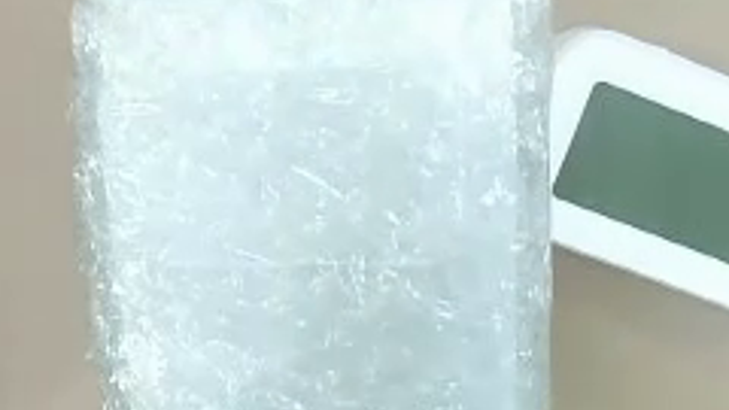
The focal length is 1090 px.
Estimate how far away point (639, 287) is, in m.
0.358
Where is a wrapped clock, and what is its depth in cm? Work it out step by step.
Position in the image: (323, 405)
Opposite edges: (91, 284), (550, 273)
Size in pixels = √((550 − 91)² + (284 − 273)²) = 459 px
Physical size ≈ 5.2 cm
Depth = focal length × physical size / size in pixels = 1090 × 5.2 / 459 = 12.3 cm
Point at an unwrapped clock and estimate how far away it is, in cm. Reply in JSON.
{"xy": [721, 180], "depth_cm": 33.9}
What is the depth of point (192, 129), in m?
0.116
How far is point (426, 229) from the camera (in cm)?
11.7
